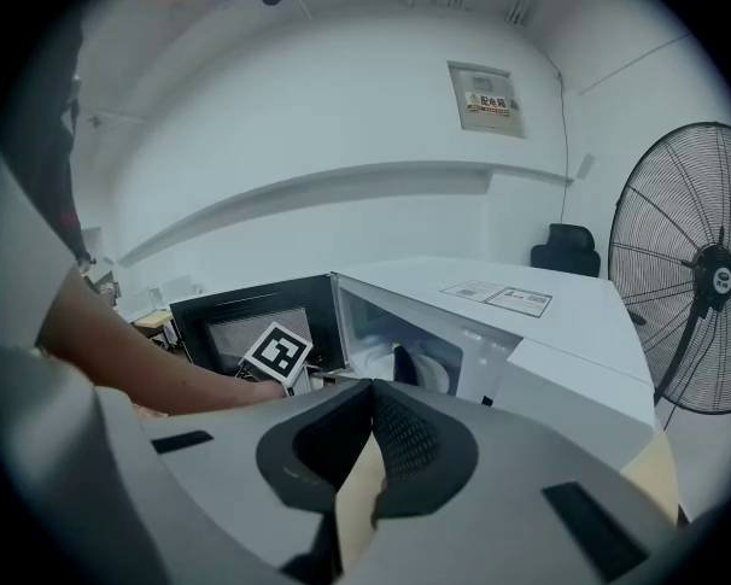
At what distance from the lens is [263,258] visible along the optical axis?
130.5 cm

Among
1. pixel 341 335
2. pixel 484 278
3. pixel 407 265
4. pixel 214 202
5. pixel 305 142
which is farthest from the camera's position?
pixel 214 202

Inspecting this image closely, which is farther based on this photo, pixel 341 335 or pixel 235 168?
pixel 235 168

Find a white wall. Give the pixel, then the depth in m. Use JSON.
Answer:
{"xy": [344, 126], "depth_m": 0.835}

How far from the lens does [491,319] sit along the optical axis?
0.110 meters

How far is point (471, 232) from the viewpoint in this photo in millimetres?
1060

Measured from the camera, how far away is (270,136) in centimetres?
89.1

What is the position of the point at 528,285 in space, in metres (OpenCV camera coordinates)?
(0.186, -0.008, 0.164)

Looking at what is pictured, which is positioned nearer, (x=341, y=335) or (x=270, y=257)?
(x=341, y=335)

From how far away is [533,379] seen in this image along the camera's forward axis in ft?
0.201

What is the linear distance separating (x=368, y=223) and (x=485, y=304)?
1.108 m

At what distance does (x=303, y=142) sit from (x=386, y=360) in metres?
1.244

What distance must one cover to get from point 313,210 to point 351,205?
268 mm

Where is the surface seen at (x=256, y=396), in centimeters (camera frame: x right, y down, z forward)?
(-13.2, 12.4, 18.4)

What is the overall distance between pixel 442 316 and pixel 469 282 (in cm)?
8.4

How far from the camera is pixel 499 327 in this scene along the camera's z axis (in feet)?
0.325

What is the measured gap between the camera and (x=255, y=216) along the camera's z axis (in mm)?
1207

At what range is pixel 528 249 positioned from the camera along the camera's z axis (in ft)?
3.048
